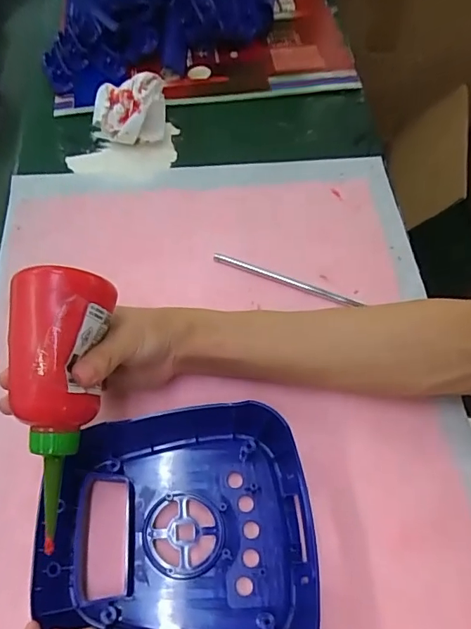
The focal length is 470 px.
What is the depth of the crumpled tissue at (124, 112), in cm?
51.0
